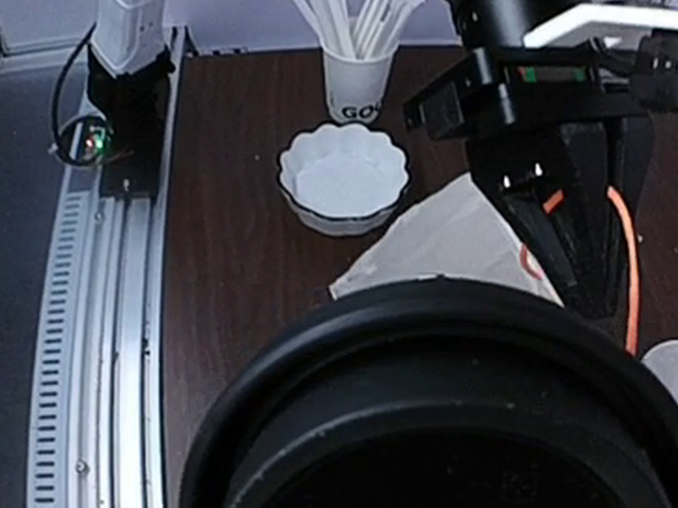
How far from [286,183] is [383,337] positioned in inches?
22.65

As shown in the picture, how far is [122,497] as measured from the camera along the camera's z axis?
1.622 feet

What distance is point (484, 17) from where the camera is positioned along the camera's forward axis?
22.8 centimetres

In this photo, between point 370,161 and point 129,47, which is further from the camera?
point 370,161

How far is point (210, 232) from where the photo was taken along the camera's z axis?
2.160 ft

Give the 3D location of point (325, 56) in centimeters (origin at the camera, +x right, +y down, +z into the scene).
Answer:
(-1.8, -21.7, 68.0)

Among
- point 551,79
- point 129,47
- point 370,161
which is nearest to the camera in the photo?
point 551,79

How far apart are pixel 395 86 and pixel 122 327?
17.84 inches

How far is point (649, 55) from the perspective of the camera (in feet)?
0.54

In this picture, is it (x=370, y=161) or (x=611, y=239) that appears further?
(x=370, y=161)

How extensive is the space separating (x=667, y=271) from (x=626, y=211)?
504mm

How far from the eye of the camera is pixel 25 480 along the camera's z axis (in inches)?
19.51

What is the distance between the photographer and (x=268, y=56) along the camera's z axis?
0.83 metres

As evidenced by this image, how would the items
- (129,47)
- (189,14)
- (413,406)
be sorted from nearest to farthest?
(413,406)
(129,47)
(189,14)

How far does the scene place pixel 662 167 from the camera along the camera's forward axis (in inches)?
29.18

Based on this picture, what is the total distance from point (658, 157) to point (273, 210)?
49.9 centimetres

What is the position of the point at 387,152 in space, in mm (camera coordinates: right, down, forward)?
(52, -110, 680)

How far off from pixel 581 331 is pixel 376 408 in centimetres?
3.2

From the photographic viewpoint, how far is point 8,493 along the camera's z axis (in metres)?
0.49

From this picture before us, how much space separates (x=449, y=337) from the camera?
86 mm

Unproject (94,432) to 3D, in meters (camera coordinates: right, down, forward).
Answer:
(-0.222, 0.156, 0.527)

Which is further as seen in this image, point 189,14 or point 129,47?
point 189,14

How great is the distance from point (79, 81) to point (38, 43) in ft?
0.38
